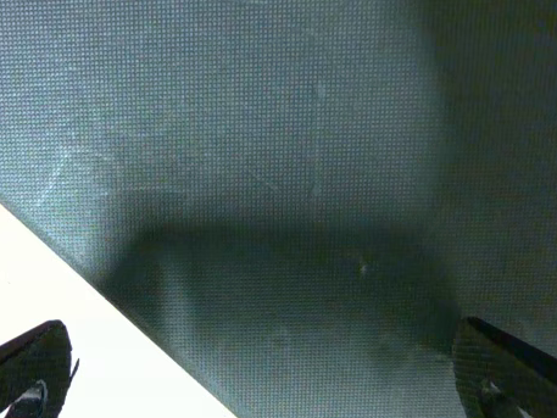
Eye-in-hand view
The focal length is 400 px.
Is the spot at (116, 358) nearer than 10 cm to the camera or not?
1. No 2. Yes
1

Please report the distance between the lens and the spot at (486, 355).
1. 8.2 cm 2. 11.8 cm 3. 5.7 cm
1

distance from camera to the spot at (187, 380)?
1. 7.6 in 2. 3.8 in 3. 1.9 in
1

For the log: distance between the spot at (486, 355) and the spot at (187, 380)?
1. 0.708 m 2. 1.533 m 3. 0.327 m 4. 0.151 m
4

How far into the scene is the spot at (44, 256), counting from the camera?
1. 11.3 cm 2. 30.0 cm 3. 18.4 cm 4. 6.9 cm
3

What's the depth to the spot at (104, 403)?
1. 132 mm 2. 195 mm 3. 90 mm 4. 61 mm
2

